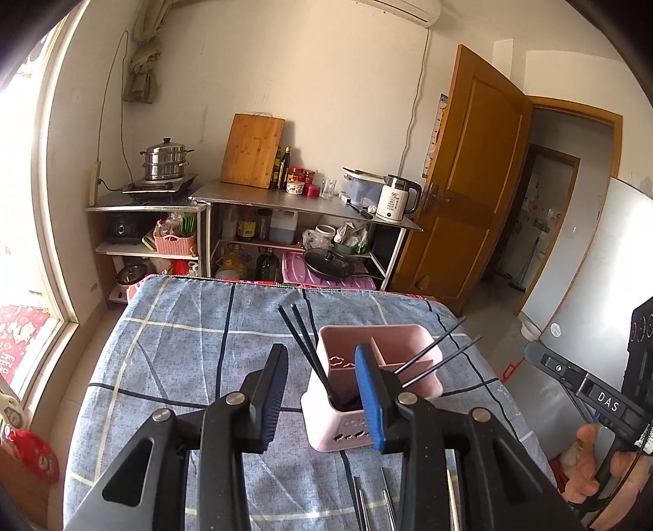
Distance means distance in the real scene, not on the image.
distance from point 251,133 to point 145,108 is roughly 0.8 m
Point 509,248 lies at roughly 2.8 m from the camera.
The distance between the lens and point 145,108 is 1.0 m.
Checking point 160,288 against point 251,133, the farther from the camera turns out to be point 251,133.
